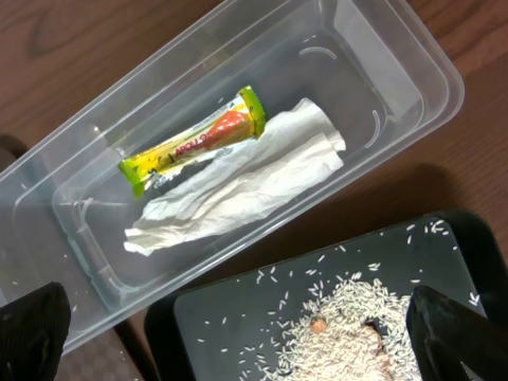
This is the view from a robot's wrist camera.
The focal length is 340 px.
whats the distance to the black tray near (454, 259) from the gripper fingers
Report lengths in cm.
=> 24.7 cm.
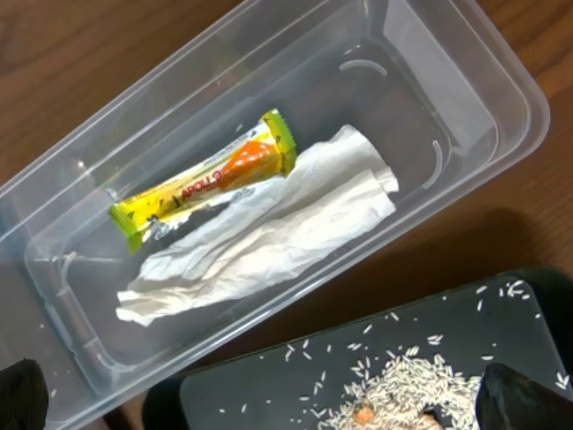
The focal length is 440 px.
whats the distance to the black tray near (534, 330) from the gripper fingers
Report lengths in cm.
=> 24.6 cm.
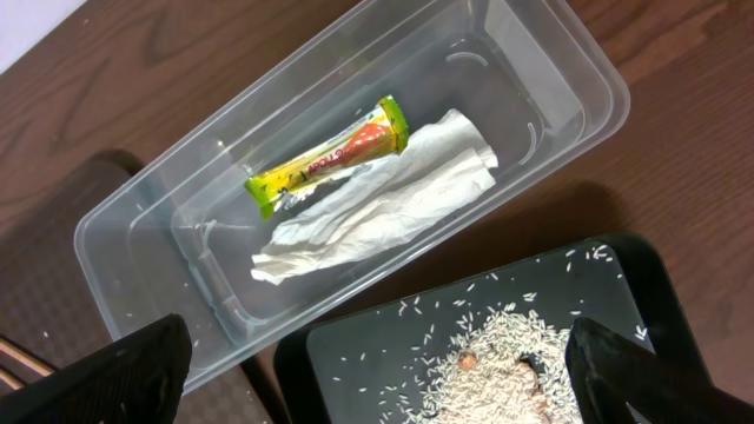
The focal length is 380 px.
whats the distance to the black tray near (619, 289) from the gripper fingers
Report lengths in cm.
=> 24.7 cm.
